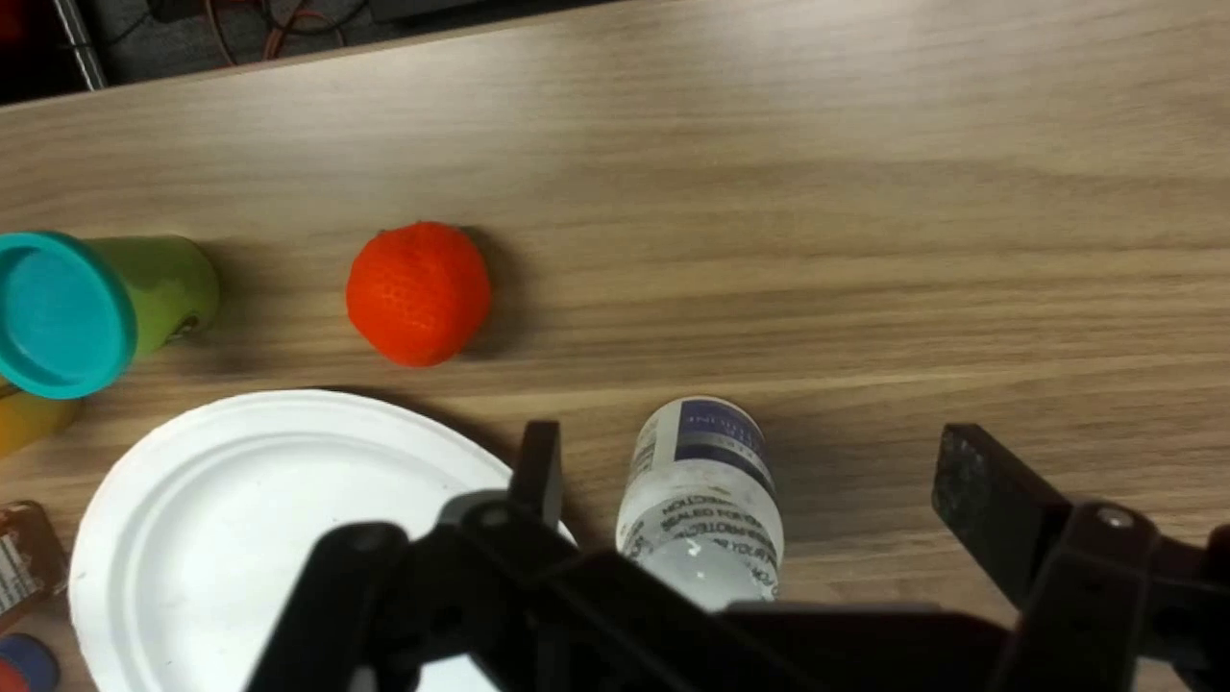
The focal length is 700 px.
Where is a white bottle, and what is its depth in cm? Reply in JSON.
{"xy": [698, 530], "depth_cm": 17.1}
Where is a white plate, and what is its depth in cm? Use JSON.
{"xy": [275, 464], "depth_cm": 26.9}
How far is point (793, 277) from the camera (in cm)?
23.6
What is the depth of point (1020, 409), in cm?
23.8
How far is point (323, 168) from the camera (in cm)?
24.6
